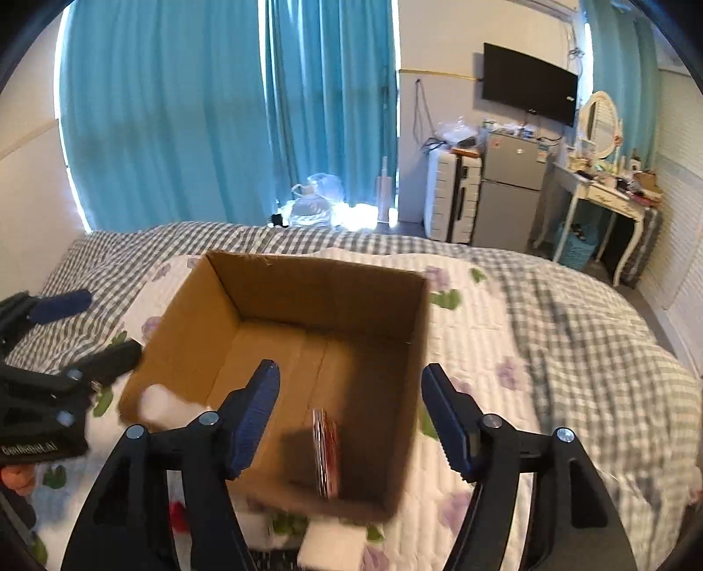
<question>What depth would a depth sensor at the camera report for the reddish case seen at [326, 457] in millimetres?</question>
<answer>168mm.</answer>
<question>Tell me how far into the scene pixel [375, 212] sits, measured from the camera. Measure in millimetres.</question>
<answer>2099mm.</answer>
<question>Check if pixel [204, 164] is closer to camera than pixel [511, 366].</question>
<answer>No.</answer>
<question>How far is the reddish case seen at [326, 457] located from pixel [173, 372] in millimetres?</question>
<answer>162mm.</answer>
